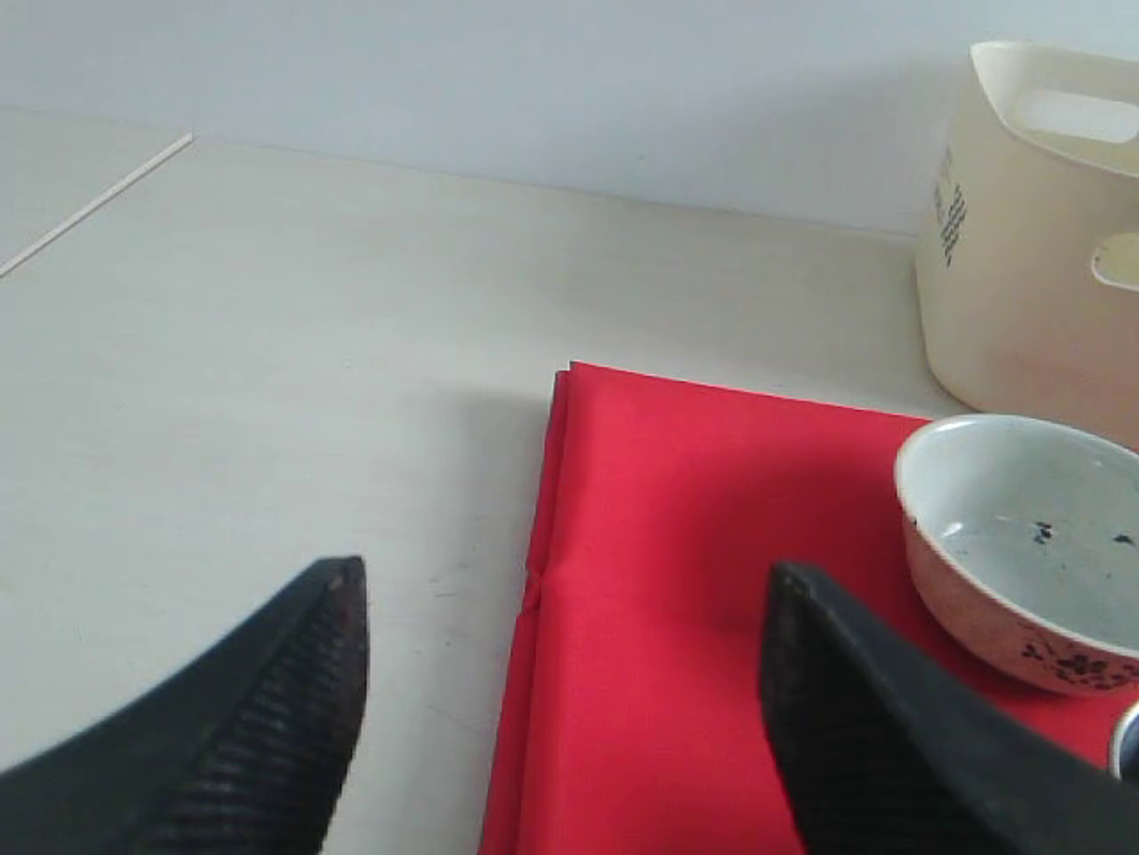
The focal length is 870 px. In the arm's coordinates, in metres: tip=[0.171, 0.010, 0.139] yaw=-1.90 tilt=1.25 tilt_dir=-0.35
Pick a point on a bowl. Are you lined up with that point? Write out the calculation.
Bowl: pixel (1024, 544)
Spot straight below the gripper: below the image
Error right in the image ≈ 0.200 m
Error up in the image ≈ 0.171 m
Image right, in the arm's axes = (cos(yaw), sin(yaw)) = (cos(-1.90), sin(-1.90)) = (-0.323, -0.946)
Image up, in the arm's axes = (-sin(yaw), cos(yaw)) = (0.946, -0.323)
Move = error right × image right + error up × image up = 0.200 × (-0.323, -0.946) + 0.171 × (0.946, -0.323) = (0.097, -0.244) m
Goal = tip + move = (0.171, 0.010) + (0.097, -0.244) = (0.268, -0.234) m
Distance to move = √(0.097² + (-0.244)²) = 0.263 m
Lined up (within 0.02 m)? 0.263 ≥ 0.02, so no
